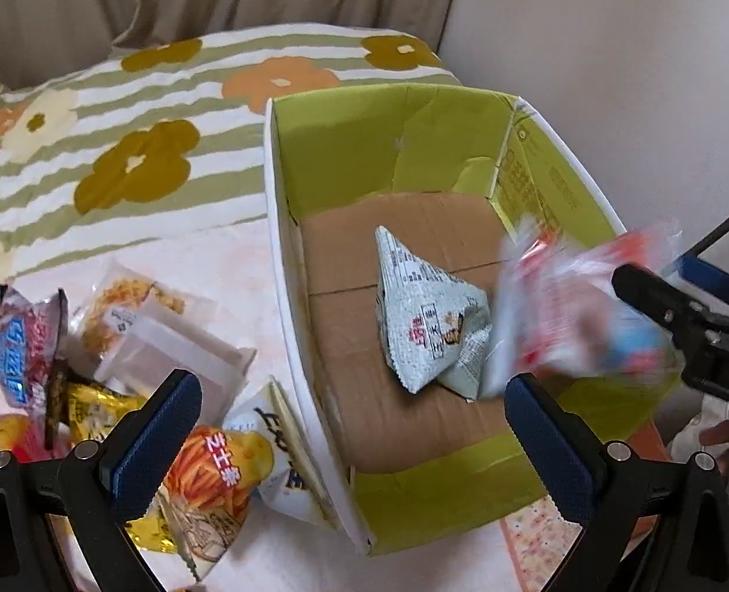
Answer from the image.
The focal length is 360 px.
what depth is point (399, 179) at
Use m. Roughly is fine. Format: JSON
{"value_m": 0.36}

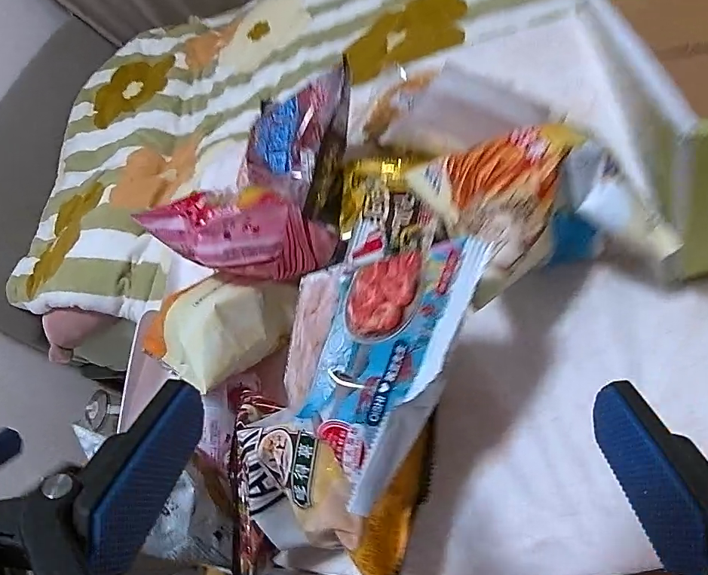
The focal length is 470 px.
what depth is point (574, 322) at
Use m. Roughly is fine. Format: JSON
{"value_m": 0.22}

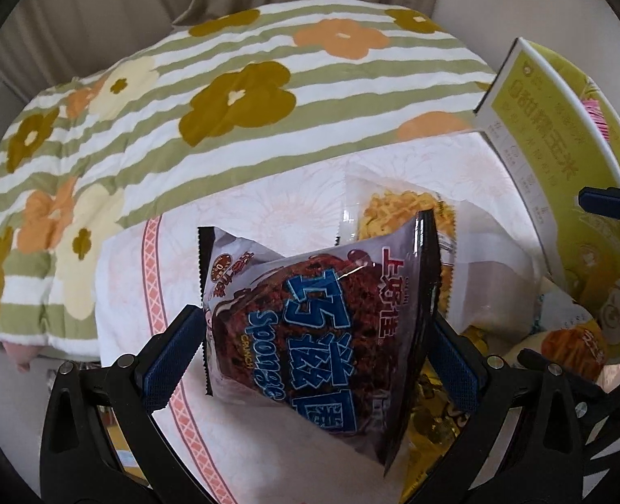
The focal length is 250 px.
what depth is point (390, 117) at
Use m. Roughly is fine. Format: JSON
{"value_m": 0.45}

